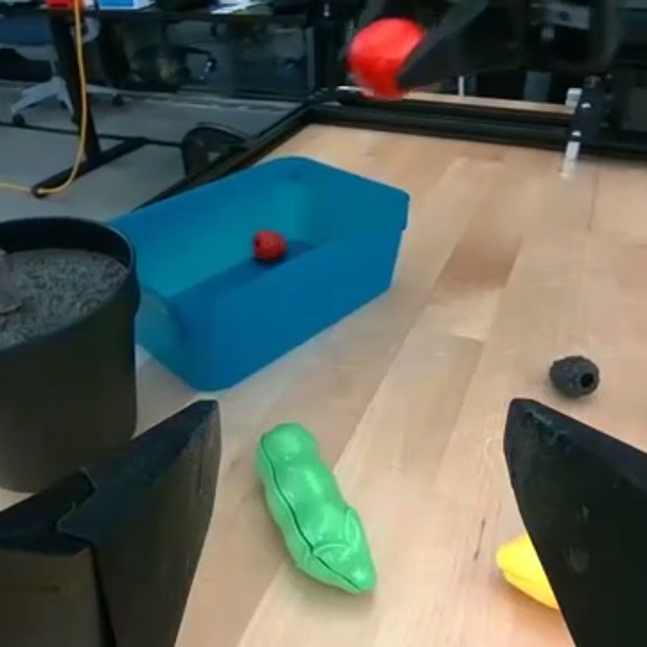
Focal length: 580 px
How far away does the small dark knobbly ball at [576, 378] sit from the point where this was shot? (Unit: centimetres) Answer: The small dark knobbly ball at [576, 378] sits about 30.9 centimetres away.
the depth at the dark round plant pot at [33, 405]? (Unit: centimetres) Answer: 23.9 centimetres, roughly.
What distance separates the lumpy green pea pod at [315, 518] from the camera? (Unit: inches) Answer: 9.1 inches from the camera.
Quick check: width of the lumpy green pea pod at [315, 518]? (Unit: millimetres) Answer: 28 millimetres, roughly.
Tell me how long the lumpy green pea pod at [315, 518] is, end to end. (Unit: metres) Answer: It's 0.078 metres long.
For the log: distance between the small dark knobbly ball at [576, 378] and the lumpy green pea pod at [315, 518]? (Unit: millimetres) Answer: I'd say 167 millimetres.
